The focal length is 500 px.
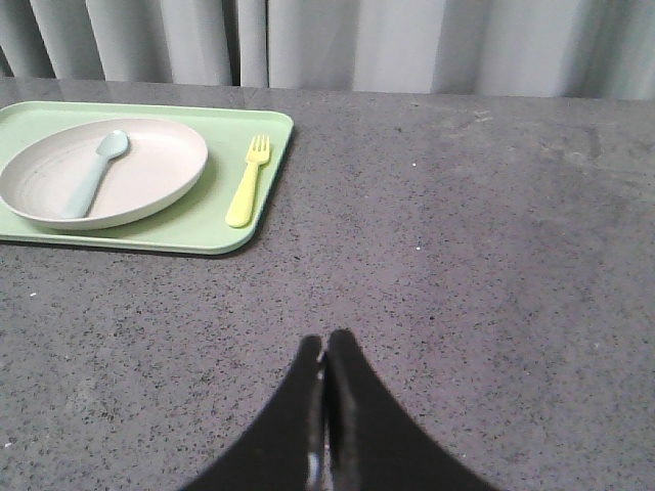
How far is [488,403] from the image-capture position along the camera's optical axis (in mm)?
318

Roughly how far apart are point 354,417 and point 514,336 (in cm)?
31.2

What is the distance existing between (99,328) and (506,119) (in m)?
0.51

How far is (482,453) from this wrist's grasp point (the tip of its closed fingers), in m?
0.22

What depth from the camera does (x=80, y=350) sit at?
0.36 metres

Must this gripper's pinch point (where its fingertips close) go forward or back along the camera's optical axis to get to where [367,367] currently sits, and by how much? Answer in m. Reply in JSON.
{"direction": "back", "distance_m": 0.021}

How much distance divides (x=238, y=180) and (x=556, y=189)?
1.046 feet

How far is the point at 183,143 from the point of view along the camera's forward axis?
565mm

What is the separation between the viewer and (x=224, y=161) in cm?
55.5

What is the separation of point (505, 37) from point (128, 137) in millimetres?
484

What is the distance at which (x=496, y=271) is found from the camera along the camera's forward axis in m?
0.41

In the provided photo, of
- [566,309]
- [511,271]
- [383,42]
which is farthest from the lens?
[383,42]

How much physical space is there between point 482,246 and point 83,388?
0.33 meters

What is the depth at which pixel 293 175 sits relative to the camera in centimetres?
53.3

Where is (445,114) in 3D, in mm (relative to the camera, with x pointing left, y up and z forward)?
(-153, 151, 638)

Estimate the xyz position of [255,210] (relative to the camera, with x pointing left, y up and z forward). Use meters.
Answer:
(0.066, 0.022, 0.479)

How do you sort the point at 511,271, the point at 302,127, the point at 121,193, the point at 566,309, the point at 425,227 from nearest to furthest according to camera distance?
the point at 566,309 < the point at 511,271 < the point at 425,227 < the point at 121,193 < the point at 302,127

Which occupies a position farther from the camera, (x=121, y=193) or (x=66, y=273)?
(x=121, y=193)

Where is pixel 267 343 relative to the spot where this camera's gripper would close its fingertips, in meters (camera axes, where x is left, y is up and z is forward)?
(0.043, -0.046, 0.242)

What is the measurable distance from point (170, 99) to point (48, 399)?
0.46 meters

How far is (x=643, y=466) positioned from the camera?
0.28 m

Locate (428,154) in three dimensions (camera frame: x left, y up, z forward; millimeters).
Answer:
(-116, 88, 561)

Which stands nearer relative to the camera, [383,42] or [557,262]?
[557,262]

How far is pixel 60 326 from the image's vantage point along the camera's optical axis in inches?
14.73

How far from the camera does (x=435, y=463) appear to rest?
0.215ft

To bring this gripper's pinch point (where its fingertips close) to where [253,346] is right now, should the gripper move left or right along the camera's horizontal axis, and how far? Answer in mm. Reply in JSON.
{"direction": "left", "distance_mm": 53}

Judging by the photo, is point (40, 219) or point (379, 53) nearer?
point (40, 219)
